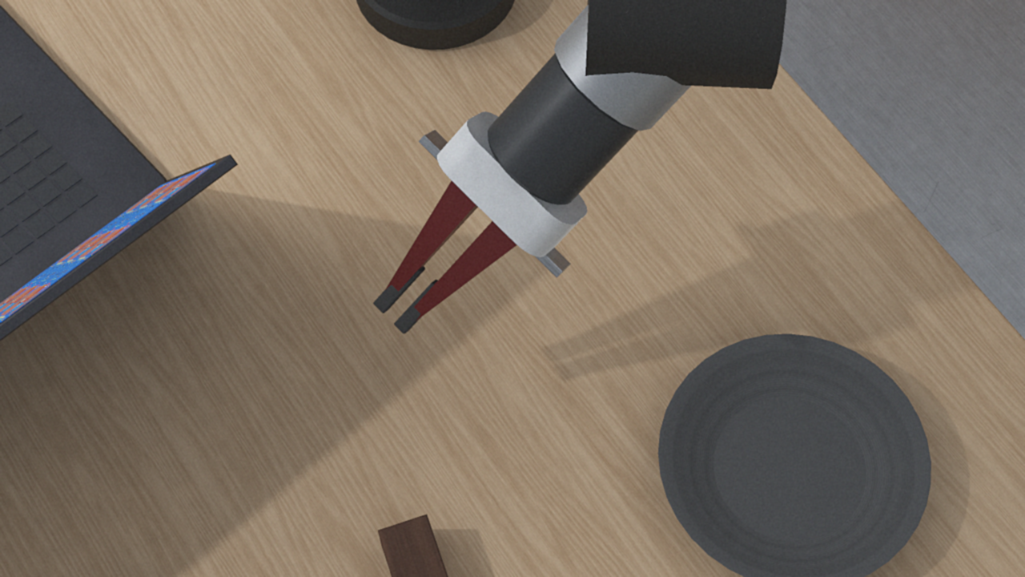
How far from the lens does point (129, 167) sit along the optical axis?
1233 millimetres

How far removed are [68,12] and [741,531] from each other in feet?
2.17

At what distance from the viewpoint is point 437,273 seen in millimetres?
1206

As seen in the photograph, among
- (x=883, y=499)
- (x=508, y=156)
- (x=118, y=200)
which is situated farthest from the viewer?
(x=118, y=200)

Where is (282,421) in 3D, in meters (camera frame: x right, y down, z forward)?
(-0.160, 0.093, 1.155)

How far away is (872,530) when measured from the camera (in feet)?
3.63

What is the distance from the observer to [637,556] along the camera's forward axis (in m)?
1.11

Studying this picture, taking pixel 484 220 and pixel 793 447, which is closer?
pixel 793 447

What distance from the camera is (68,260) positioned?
1.10 meters

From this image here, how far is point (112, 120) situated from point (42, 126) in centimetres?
5.2

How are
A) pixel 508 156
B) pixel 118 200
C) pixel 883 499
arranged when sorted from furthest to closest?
pixel 118 200 > pixel 883 499 > pixel 508 156

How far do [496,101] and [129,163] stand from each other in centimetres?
28.0

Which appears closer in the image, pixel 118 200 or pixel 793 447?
pixel 793 447

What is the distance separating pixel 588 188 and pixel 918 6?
1232 millimetres

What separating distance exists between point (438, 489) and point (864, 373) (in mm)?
305

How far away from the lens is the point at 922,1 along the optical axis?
91.22 inches

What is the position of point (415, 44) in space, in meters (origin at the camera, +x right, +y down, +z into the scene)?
(-0.075, -0.189, 1.285)

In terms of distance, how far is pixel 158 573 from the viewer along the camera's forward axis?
1.11 m

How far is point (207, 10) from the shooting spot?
4.302ft

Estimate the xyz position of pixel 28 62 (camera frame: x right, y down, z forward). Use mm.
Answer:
(-372, -174, 1275)

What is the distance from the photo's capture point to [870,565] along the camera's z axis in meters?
1.08

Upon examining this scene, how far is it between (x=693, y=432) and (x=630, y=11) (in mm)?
341
